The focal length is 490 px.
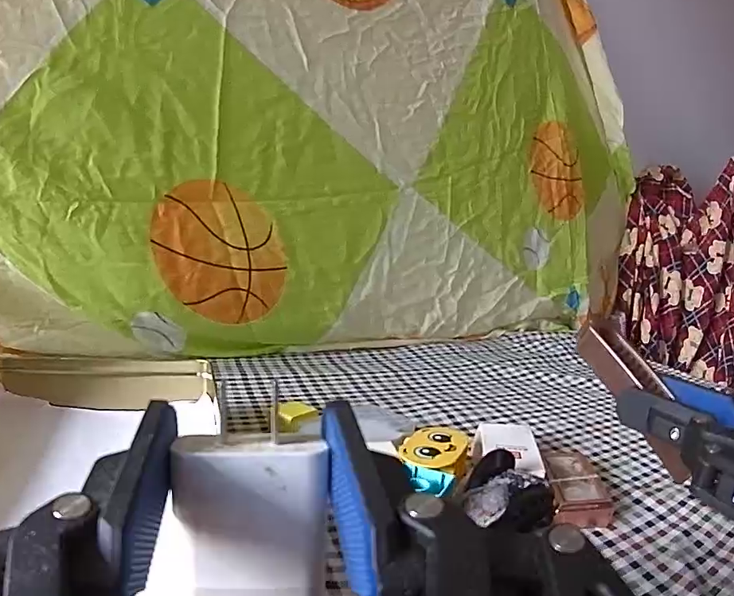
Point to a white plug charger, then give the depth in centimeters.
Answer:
[251,531], 9.7 centimeters

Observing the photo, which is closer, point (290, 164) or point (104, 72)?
point (104, 72)

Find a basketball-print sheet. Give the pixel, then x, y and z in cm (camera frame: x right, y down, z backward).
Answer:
(143, 90), at (-22.6, -22.4, -44.2)

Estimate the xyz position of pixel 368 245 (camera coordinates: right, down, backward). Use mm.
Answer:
(2, -64, -597)

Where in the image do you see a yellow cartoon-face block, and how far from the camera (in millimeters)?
[434,452], 294 millimeters

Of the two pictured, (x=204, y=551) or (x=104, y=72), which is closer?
(x=204, y=551)

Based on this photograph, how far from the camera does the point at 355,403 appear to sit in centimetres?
45.3

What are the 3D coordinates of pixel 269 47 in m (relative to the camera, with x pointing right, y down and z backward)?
(-0.100, -0.291, -0.504)

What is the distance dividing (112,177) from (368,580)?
48.6cm

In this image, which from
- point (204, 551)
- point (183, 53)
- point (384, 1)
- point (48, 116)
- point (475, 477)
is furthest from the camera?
point (384, 1)

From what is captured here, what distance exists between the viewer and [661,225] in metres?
0.868

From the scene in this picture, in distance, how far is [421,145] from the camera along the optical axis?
617 millimetres

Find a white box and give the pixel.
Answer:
[509, 444]

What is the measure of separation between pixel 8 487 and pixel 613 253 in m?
0.995

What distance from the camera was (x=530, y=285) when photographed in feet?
2.425

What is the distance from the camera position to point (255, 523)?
9.7cm

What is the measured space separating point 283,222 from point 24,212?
287mm

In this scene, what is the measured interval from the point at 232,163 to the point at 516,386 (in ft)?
1.309

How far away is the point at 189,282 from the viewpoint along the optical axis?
49.7cm

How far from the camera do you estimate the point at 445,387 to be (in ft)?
1.682

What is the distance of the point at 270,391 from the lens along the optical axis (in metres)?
0.466
